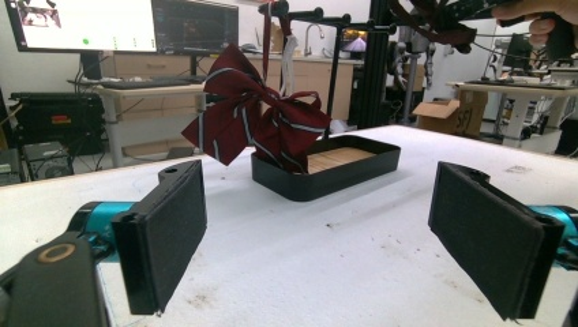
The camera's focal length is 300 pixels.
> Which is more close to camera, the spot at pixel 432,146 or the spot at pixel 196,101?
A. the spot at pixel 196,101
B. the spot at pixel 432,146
B. the spot at pixel 432,146
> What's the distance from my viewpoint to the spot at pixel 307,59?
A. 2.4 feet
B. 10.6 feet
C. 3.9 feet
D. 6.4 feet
B. 10.6 feet
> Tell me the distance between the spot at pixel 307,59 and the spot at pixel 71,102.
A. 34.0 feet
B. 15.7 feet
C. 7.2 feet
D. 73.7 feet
C. 7.2 feet
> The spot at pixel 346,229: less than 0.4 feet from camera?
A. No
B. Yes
A. No
